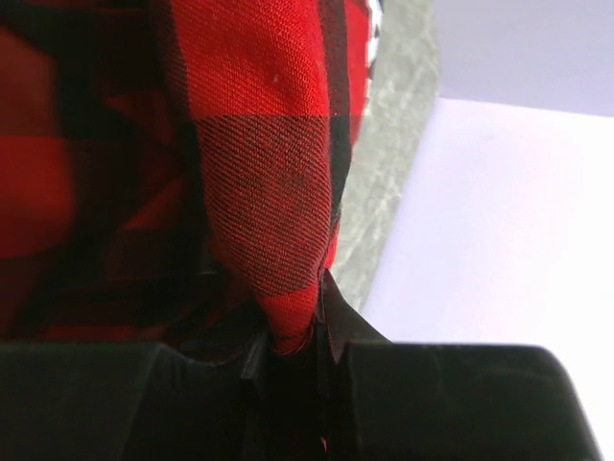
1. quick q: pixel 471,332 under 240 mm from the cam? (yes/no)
no
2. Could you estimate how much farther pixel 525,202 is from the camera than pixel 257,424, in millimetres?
approx. 530 mm
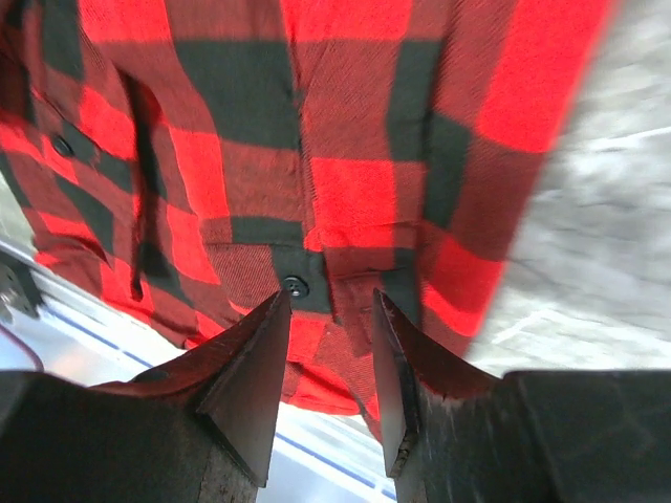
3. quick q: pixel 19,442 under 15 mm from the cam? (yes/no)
no
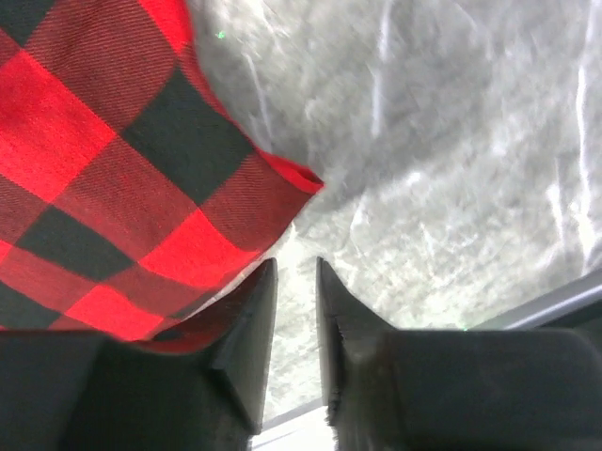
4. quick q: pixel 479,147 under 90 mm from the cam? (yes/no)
no
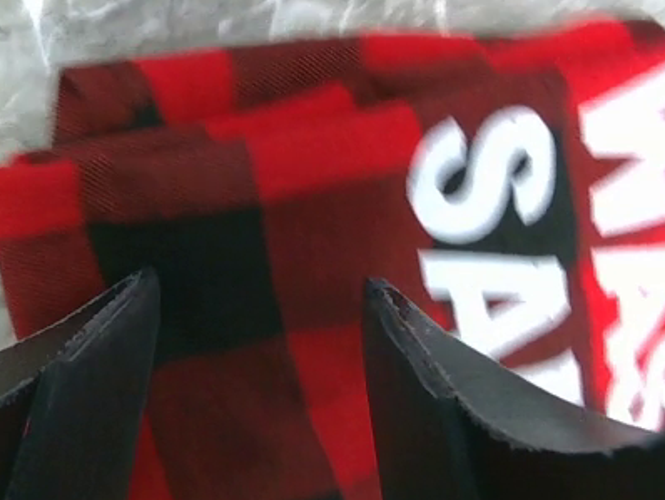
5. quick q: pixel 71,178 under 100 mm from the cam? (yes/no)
no
